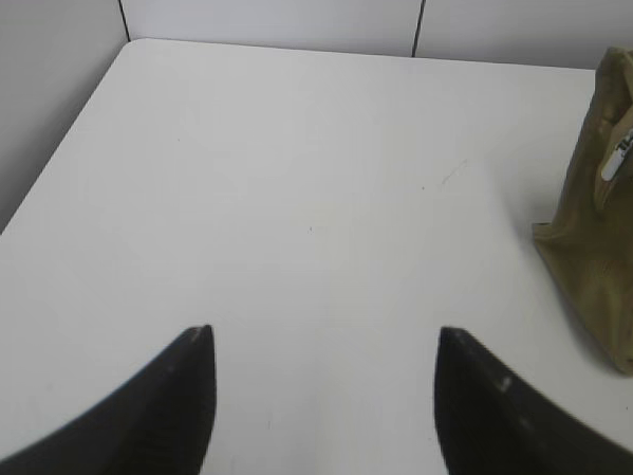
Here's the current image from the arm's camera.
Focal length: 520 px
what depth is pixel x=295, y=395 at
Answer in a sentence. The range from the camera to pixel x=295, y=395 is 14.3 inches.
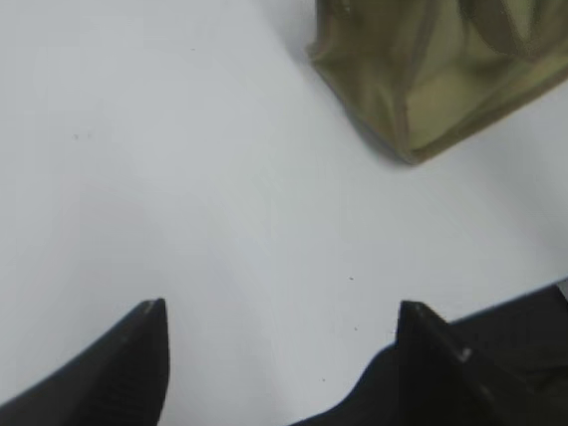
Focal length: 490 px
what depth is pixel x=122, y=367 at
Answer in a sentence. The range from the camera to pixel x=122, y=367 is 3.5 inches.
